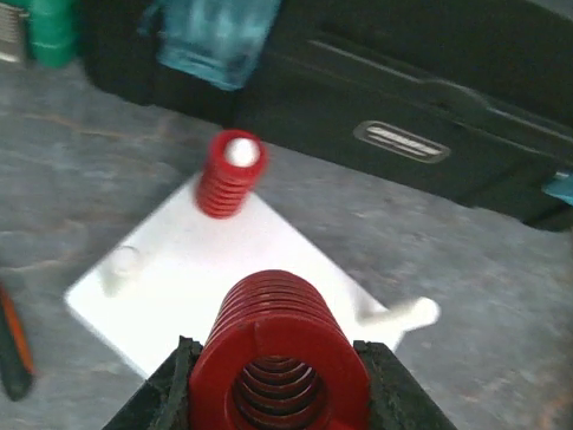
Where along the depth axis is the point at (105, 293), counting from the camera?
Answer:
About 23.7 cm.
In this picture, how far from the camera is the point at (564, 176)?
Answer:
About 30.4 cm.
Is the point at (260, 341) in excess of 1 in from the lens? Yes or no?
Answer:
Yes.
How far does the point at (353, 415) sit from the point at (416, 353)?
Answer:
About 24.2 cm.
